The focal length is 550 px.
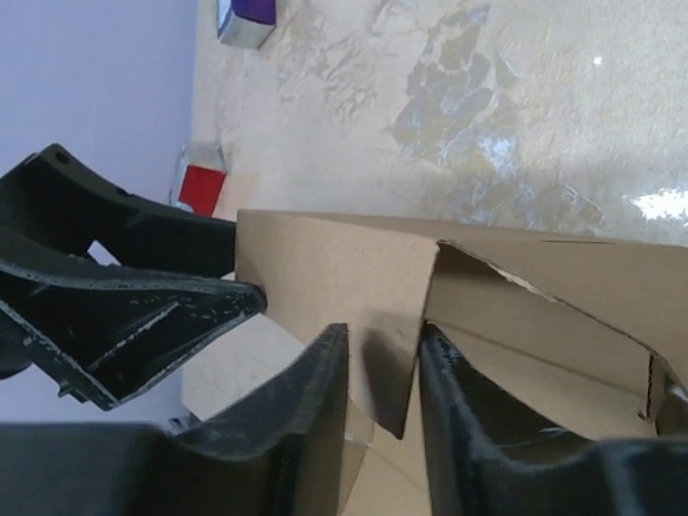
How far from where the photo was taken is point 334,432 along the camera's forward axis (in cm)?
11.3

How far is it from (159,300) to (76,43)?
0.611 metres

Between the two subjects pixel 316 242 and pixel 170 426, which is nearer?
pixel 316 242

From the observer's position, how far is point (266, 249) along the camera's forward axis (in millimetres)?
239

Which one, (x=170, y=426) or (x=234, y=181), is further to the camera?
(x=170, y=426)

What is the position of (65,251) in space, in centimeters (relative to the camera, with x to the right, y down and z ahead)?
(-13.5, -0.3, 27.4)

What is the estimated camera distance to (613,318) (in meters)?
0.102

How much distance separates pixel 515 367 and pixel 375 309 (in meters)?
0.104

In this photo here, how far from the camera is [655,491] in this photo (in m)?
0.029

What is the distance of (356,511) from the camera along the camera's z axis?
0.342 meters

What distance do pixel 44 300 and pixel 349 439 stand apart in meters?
0.191

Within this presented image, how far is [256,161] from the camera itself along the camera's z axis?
1.715 ft

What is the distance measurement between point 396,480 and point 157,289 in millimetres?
173

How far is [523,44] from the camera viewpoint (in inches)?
9.31

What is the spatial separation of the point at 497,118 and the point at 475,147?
0.018 metres

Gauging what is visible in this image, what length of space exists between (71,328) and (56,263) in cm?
3.1

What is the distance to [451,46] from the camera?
0.280 m

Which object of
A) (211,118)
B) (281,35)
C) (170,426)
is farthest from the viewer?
(170,426)

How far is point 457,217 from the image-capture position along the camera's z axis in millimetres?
270

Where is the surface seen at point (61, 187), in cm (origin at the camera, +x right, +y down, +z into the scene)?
(-13.7, -3.4, 27.5)

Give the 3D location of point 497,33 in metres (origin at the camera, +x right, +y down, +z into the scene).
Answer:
(0.072, -0.105, 0.251)

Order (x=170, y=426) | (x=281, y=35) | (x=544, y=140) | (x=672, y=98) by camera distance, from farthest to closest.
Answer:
(x=170, y=426), (x=281, y=35), (x=544, y=140), (x=672, y=98)

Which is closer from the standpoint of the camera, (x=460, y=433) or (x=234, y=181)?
(x=460, y=433)
